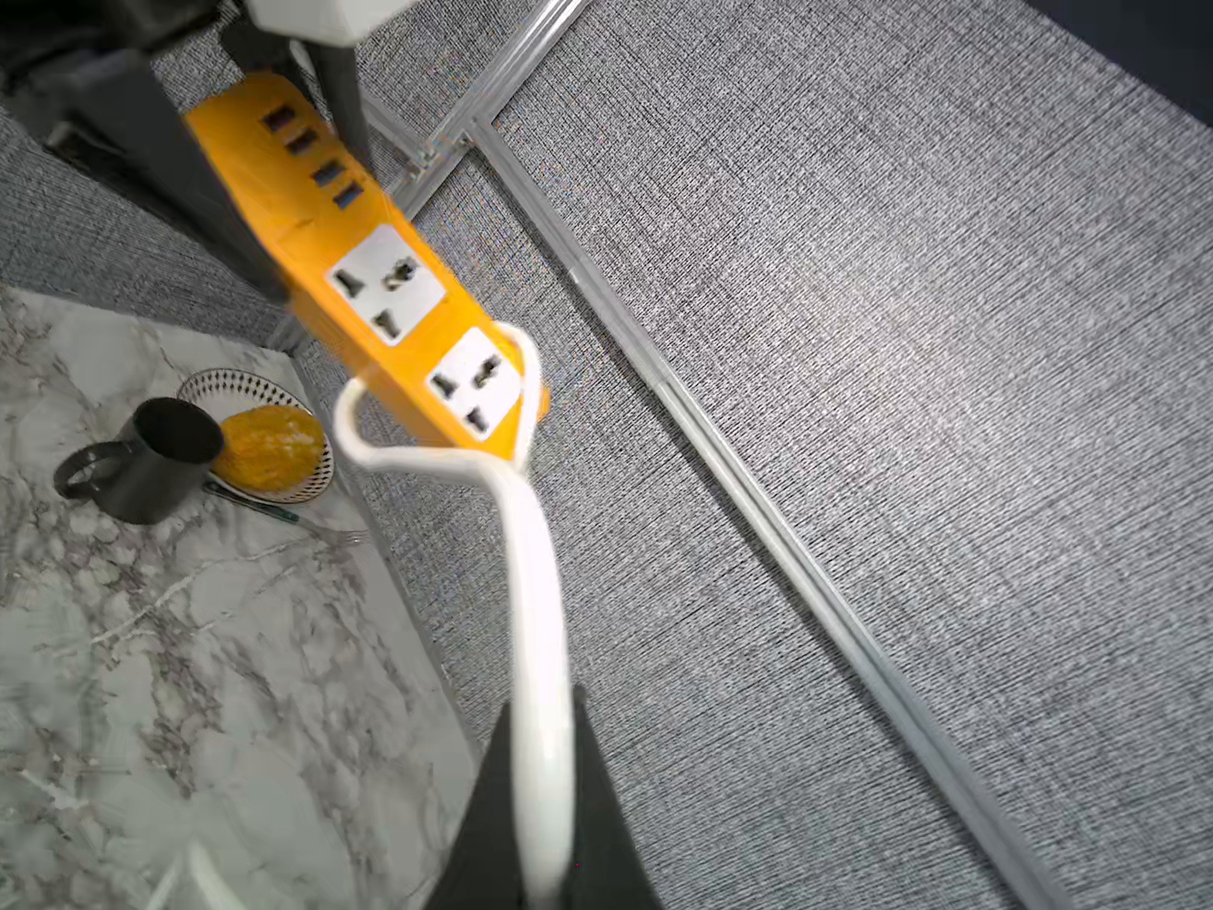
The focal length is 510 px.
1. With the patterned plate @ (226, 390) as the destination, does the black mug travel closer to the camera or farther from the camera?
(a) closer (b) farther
(b)
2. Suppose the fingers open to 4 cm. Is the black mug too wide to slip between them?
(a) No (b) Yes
(b)
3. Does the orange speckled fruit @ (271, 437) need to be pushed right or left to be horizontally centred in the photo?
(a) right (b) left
(a)
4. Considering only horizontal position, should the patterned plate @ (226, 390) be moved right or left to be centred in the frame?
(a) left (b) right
(b)
